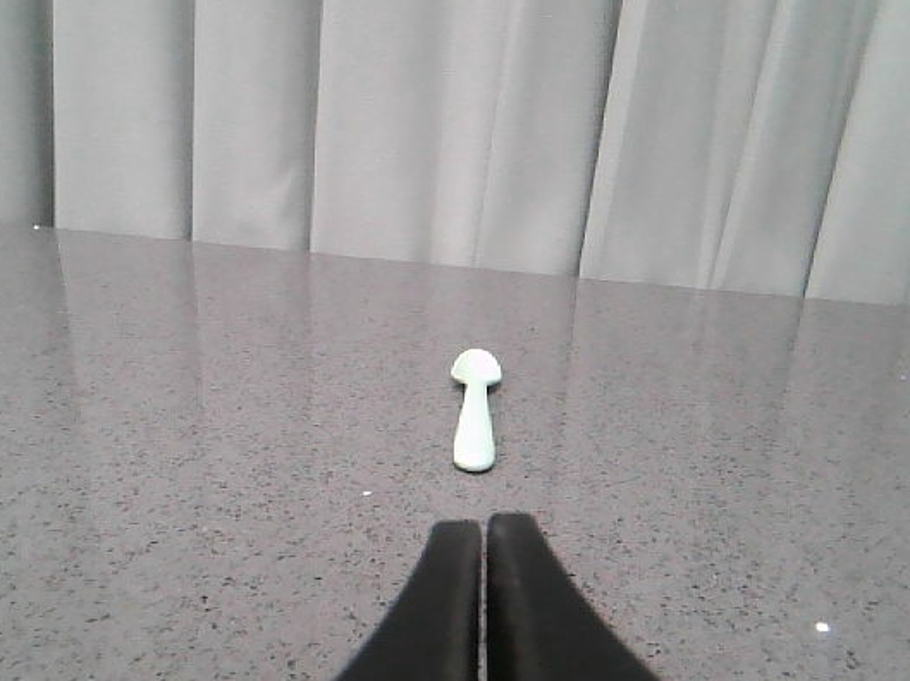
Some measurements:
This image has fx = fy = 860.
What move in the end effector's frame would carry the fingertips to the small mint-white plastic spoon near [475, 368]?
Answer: 6 mm to the right, 135 mm down, 404 mm forward
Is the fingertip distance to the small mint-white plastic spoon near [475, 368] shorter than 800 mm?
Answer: Yes
